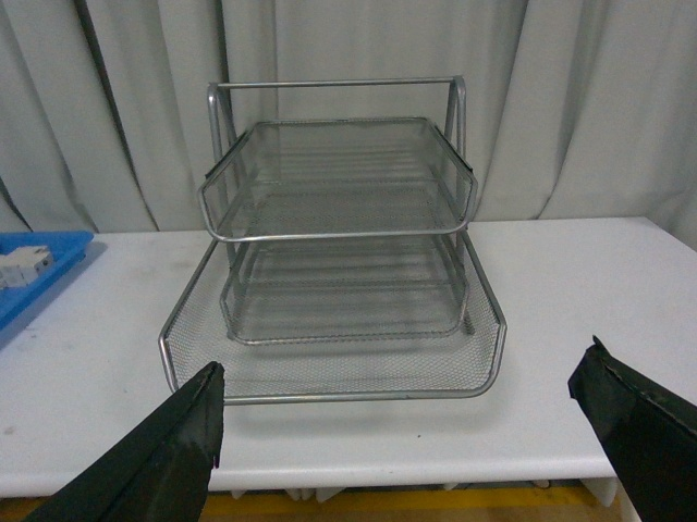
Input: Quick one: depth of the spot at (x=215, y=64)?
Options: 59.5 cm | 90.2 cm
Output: 59.5 cm
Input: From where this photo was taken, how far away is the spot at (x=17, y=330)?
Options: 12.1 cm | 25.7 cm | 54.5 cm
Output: 54.5 cm
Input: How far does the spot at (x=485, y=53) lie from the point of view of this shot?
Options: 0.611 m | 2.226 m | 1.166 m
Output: 0.611 m
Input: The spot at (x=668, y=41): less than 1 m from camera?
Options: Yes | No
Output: Yes
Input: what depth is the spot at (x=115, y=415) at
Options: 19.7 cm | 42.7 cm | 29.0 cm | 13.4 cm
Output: 42.7 cm
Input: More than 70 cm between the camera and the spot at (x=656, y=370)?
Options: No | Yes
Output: No
